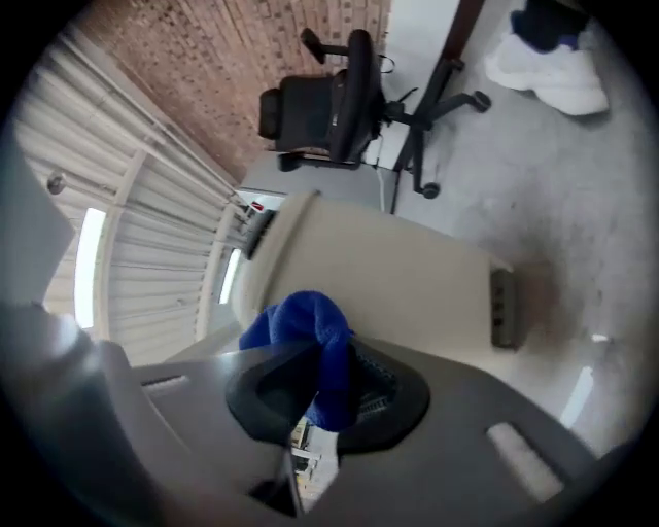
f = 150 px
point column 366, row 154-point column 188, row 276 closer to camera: point column 366, row 154
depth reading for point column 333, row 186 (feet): 4.1
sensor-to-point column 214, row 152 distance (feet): 5.0
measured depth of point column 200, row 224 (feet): 7.2
